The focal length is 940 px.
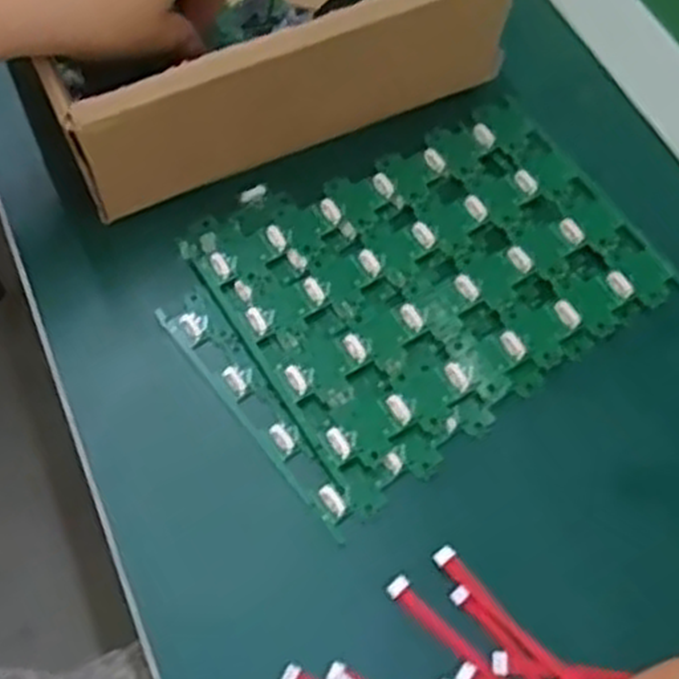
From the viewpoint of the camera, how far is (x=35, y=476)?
105.3 cm

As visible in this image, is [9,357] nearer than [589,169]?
No

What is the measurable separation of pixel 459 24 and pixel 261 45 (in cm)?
9.2

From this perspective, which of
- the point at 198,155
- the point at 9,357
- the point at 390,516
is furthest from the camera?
the point at 9,357

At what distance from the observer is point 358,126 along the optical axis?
1.445 feet

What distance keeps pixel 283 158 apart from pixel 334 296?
0.08 m

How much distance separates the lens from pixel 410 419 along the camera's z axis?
1.222 ft

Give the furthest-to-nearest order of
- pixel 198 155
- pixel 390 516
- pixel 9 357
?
1. pixel 9 357
2. pixel 198 155
3. pixel 390 516

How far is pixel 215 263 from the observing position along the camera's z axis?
39.8 centimetres

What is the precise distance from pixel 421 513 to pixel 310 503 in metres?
0.04

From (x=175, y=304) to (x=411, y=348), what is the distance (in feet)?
0.33

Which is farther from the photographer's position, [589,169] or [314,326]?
[589,169]

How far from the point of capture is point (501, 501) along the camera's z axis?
36.6 cm

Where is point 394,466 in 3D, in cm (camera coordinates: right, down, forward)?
(2.1, 4.9, 36.6)

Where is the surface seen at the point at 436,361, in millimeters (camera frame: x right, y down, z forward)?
(39, 9, 386)

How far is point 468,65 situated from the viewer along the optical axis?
0.44 meters

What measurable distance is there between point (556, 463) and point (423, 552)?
0.07 metres

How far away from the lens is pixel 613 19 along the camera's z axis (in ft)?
1.63

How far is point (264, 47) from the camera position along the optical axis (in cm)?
37.2

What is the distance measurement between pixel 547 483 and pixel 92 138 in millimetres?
223

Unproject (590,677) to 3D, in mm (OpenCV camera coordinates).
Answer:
(86, 116, 336)

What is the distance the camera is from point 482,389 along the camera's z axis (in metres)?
0.38

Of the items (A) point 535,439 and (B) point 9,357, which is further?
(B) point 9,357
